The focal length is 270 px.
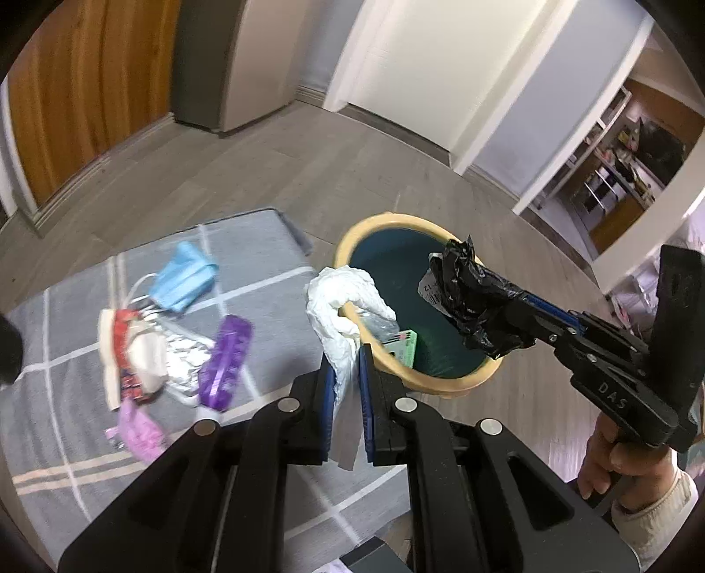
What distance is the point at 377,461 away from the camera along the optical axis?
6.5 centimetres

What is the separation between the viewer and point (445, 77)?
1061mm

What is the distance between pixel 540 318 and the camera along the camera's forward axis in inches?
5.55

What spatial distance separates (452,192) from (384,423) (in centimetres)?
120.4

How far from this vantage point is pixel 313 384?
91 mm

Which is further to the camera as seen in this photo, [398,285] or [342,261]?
[398,285]

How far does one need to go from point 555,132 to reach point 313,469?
5.114ft

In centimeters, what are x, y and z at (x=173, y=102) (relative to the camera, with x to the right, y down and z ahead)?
(-66.8, -71.1, 68.1)

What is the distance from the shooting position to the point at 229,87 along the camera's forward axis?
2.070 feet

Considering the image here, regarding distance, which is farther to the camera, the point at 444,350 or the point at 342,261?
the point at 444,350

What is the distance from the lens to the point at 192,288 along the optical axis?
0.778 feet

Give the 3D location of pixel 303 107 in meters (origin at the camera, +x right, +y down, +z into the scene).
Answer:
(-0.226, -0.902, 1.121)

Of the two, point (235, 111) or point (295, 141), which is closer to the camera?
point (235, 111)

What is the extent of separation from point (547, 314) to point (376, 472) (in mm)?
206

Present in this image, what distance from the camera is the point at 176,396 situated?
199mm

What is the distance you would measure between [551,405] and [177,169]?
1.394 meters

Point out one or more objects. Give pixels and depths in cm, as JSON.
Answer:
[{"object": "green packet", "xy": [403, 346], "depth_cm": 50.4}, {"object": "pink wrapper", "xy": [141, 430], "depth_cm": 15.5}, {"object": "purple bottle", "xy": [227, 357], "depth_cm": 21.6}, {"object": "blue face mask", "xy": [185, 282], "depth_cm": 23.3}, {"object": "round trash bin", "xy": [445, 381], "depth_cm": 26.1}, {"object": "crumpled black plastic bag", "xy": [476, 295], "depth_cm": 17.4}]

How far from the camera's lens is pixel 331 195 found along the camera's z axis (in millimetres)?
787
